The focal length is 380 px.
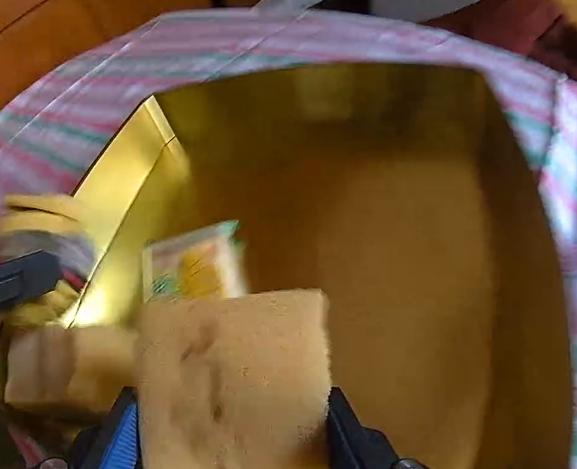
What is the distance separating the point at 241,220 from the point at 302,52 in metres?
0.254

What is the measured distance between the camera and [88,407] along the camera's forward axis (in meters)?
0.131

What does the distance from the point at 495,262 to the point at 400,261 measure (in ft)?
0.187

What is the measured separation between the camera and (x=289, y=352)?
0.111 meters

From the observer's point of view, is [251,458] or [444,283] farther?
[444,283]

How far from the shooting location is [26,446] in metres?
0.169

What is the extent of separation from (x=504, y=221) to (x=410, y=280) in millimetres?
75

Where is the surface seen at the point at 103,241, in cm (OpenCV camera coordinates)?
(-13.5, 0.2, 25.4)

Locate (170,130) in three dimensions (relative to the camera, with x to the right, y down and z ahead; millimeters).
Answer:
(-104, -97, 323)

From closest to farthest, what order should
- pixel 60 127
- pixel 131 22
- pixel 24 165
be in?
1. pixel 24 165
2. pixel 60 127
3. pixel 131 22

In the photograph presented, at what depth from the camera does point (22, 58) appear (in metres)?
0.635

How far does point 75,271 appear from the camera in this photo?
6.69 inches

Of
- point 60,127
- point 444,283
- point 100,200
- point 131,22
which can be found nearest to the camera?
point 444,283

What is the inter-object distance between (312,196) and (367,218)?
0.041 metres

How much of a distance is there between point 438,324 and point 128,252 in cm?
20.8

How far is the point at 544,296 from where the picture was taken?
0.142m

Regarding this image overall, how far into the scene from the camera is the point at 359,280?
20.2cm

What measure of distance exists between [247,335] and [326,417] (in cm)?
3.5

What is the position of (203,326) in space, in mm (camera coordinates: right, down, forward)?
(-27, 29, 114)

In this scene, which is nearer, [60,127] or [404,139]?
[404,139]

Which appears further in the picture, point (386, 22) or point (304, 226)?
point (386, 22)

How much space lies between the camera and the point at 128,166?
27.8 centimetres

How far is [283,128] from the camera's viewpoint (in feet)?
0.988
